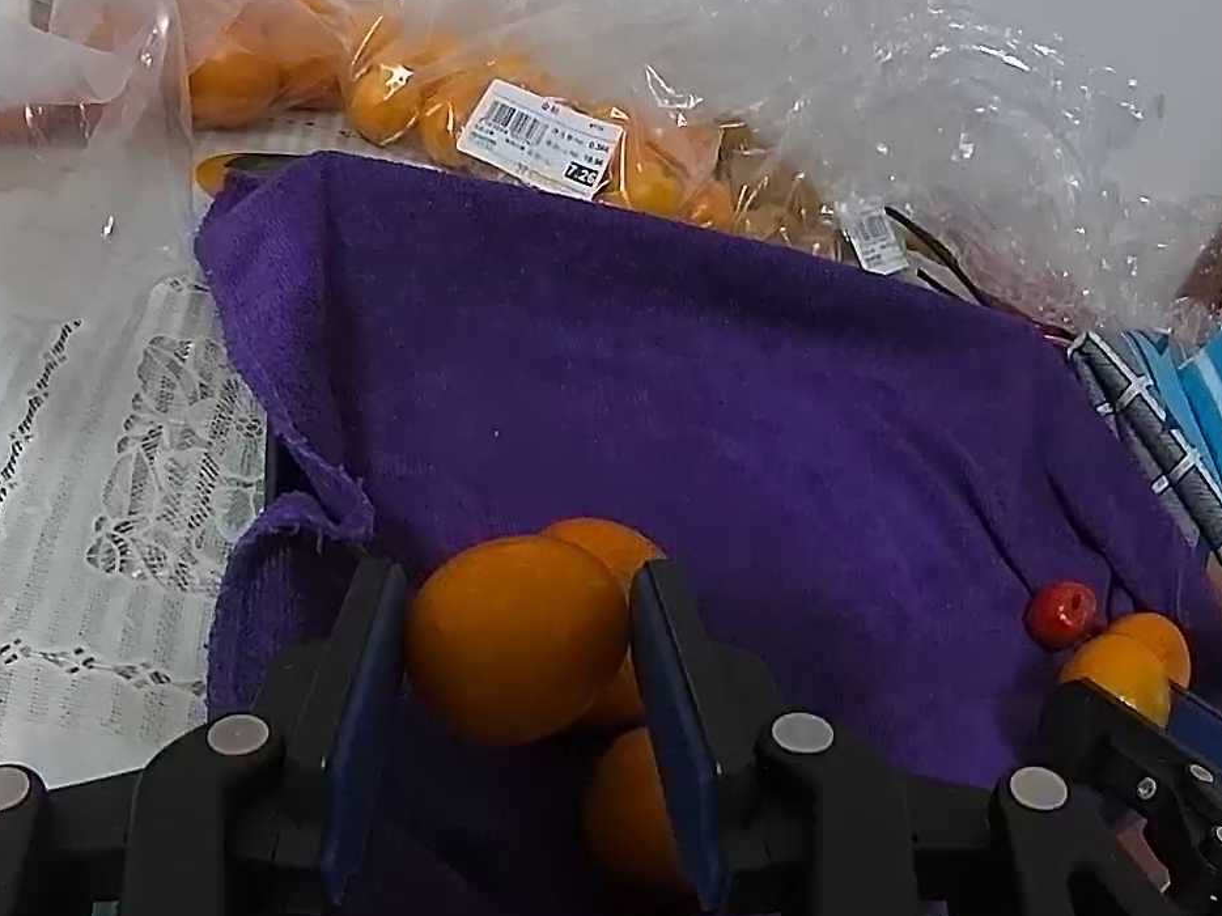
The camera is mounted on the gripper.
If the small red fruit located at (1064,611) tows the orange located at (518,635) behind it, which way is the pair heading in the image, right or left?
right
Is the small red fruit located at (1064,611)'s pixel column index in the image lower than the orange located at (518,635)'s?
no
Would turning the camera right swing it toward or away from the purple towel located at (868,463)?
toward
